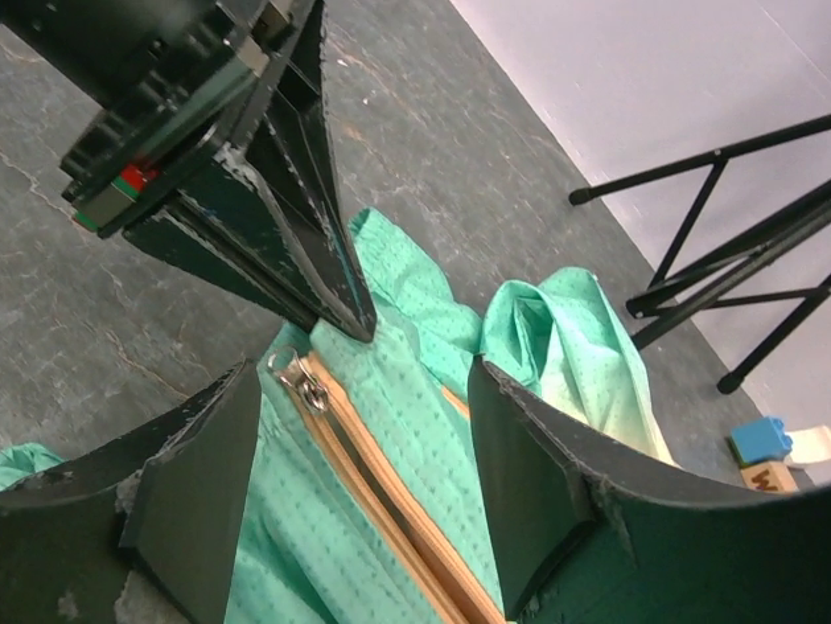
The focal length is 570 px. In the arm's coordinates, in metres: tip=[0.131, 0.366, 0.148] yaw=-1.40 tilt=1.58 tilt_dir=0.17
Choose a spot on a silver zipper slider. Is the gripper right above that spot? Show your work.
Silver zipper slider: pixel (309, 381)
Spot straight below the gripper: (188, 524)
Gap right in the image ≈ 0.002 m
Gap up in the image ≈ 0.019 m
Image right, in the arm's axes = (cos(yaw), sin(yaw)) = (cos(-1.40), sin(-1.40)) = (0.170, -0.985)
Image up, in the arm's axes = (-sin(yaw), cos(yaw)) = (0.985, 0.170)
Move = gap right · image right + gap up · image up = 0.002 · (0.170, -0.985) + 0.019 · (0.985, 0.170) = (0.019, 0.001) m
New position = tip + move = (0.131, 0.366) + (0.019, 0.001) = (0.150, 0.367) m
Length of the move = √(0.019² + 0.001²) = 0.019 m
Lined up (within 0.02 m)? 0.019 < 0.02, so yes
